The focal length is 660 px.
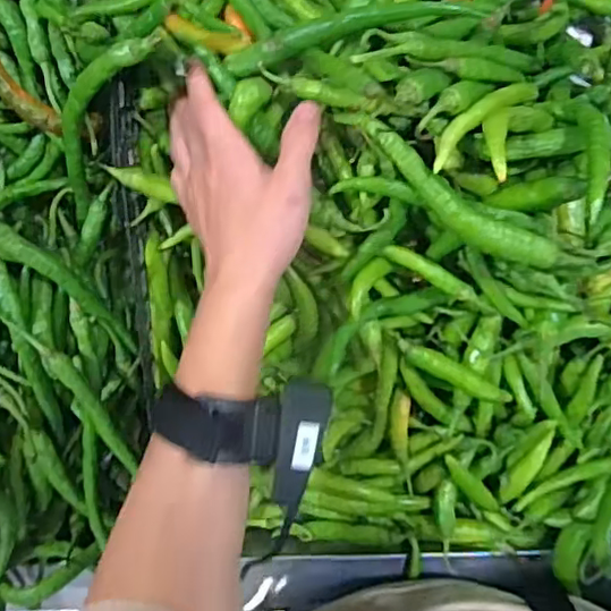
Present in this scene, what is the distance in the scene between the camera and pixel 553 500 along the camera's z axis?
0.623 meters

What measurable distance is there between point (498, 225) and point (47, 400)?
37.9 cm

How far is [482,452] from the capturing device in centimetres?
59.7

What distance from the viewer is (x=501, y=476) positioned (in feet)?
2.015

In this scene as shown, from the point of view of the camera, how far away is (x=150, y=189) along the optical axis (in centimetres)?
47.1

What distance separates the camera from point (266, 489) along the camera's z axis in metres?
0.417

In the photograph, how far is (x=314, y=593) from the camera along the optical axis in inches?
26.01

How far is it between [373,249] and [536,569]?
34.2 cm

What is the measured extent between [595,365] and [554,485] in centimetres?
11.8

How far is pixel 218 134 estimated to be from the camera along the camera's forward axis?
1.339 feet

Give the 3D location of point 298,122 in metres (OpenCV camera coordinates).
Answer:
(-0.006, -0.117, 0.397)

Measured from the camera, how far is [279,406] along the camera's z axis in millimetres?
408

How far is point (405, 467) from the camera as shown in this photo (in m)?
0.579

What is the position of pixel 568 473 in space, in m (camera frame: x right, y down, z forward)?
(0.207, 0.123, 0.605)

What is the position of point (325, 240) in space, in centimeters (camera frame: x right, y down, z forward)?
(1.1, -4.7, 43.4)
